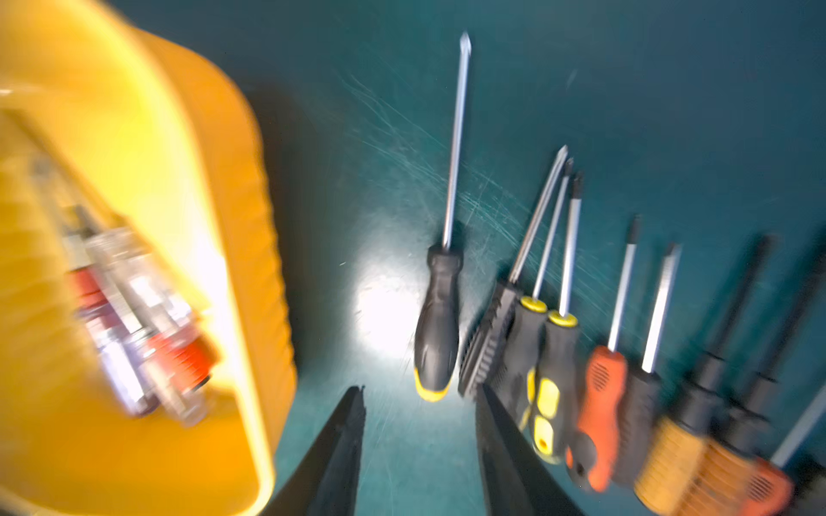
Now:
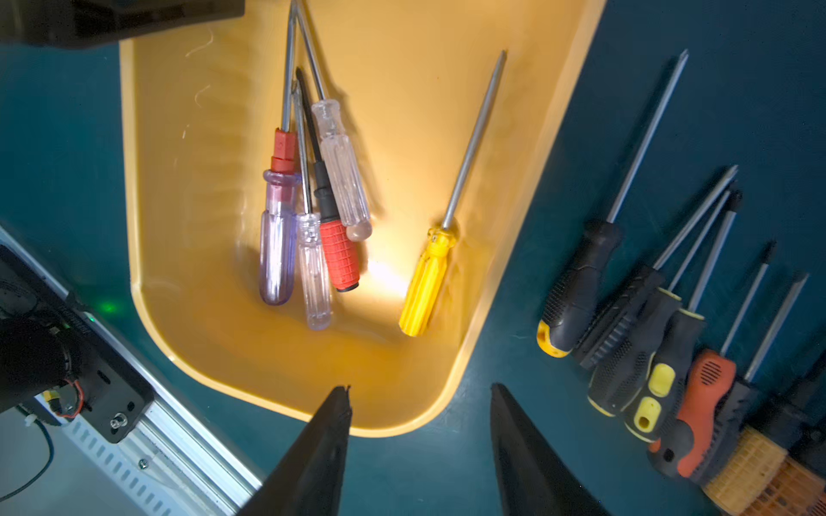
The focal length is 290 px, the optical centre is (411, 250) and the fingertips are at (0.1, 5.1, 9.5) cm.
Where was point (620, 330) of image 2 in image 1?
[489, 357]
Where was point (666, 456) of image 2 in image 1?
[578, 471]
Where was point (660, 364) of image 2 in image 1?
[544, 379]
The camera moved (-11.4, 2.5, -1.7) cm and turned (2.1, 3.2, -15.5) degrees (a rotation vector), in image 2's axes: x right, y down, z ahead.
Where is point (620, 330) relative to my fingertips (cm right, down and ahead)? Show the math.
Match in image 1: (489, 357)
Lens distortion: small
Without the rotation = (489, 357) rotated by (-2.1, -3.2, 15.5) degrees = (440, 383)
Disparity in x = 440 − 620 = -180 px
Pixels from centre = 440 − 411 = 29 px
Depth = (focal length × move right − pixels from centre × move ahead) / disparity = (290 × (-11.4) − 29 × (-1.7)) / (-180) = (-3306 − (-49.3)) / (-180) = -3256.7 / (-180) = 18.1 cm
Right of the camera ≈ 13.1 cm
Down from the camera ≈ 4.7 cm
Offset = (right, down, depth) − fingertips = (13.1, 4.7, 18.1) − (0.1, 5.1, 9.5) = (13.0, -0.4, 8.6) cm
Between the fingers? no
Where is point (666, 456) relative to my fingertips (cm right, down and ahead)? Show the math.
Match in image 1: (578, 471)
Lens distortion: small
Without the rotation = (578, 471) rotated by (-2.1, -3.2, 15.5) degrees = (496, 518)
Disparity in x = 496 − 666 = -170 px
Pixels from centre = 496 − 411 = 85 px
Depth = (focal length × move right − pixels from centre × move ahead) / disparity = (290 × (-11.4) − 85 × (-1.7)) / (-170) = (-3306 − (-144.5)) / (-170) = -3161.5 / (-170) = 18.6 cm
Right of the camera ≈ 16.4 cm
Down from the camera ≈ 12.4 cm
Offset = (right, down, depth) − fingertips = (16.4, 12.4, 18.6) − (0.1, 5.1, 9.5) = (16.3, 7.3, 9.1) cm
Between the fingers? no
